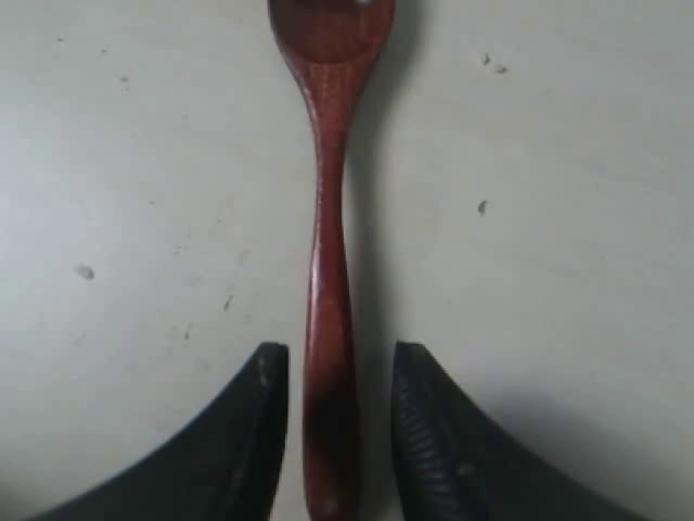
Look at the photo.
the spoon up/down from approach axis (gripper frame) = Up: 7.1 cm
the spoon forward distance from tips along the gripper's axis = 7.4 cm
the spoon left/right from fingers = Left: 0.3 cm
